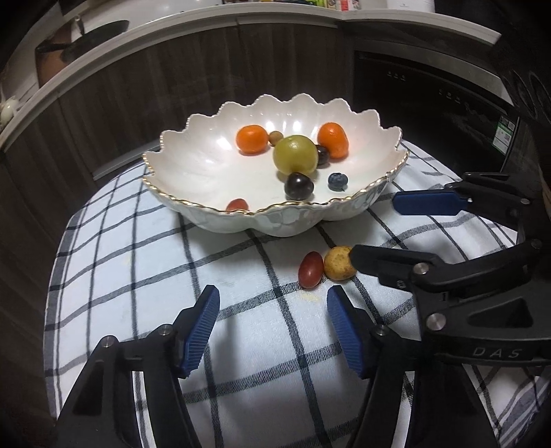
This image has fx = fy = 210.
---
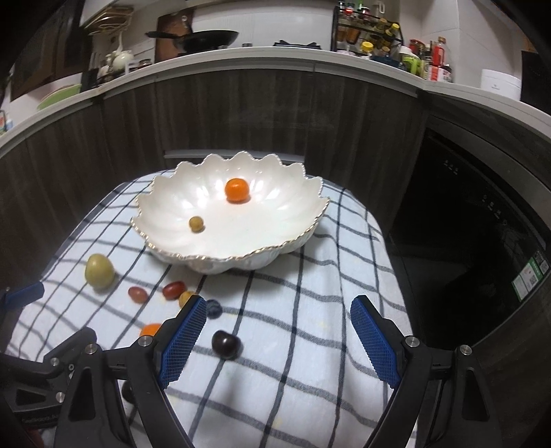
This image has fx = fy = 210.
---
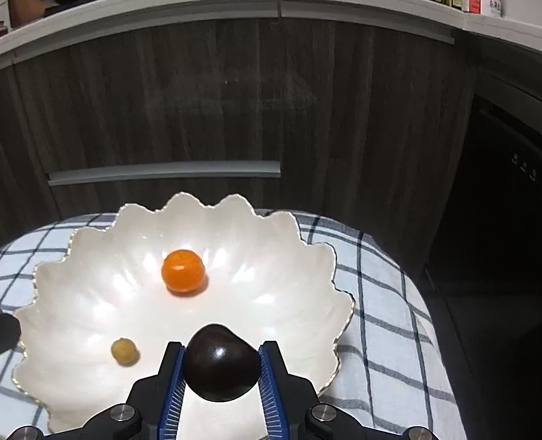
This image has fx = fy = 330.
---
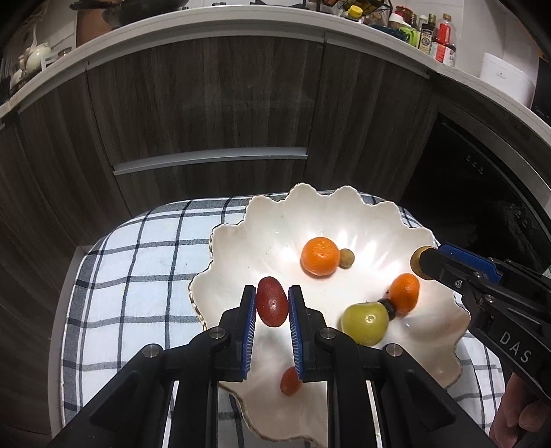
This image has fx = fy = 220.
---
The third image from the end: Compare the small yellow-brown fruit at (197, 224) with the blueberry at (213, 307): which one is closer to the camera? blueberry
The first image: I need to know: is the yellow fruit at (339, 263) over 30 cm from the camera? No.
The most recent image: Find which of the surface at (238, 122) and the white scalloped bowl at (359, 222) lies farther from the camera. surface at (238, 122)
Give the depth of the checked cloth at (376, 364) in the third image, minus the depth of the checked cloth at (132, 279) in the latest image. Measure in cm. 3.5
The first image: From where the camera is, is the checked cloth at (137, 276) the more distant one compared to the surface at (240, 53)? No.
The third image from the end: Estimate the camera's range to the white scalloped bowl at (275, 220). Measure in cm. 33.7
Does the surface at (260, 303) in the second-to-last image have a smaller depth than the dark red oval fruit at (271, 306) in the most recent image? No.
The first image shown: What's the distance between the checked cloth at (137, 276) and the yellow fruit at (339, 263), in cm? 17.6
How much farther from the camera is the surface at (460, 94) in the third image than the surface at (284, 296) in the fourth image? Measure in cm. 46.7
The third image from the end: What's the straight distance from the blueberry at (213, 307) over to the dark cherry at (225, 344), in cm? 4.9
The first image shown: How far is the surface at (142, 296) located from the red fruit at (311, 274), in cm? 14.3
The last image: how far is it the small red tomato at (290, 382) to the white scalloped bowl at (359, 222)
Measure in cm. 20.6
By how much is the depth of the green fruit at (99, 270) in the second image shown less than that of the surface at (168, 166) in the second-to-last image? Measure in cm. 50.3
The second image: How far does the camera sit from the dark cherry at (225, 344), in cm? 17.2
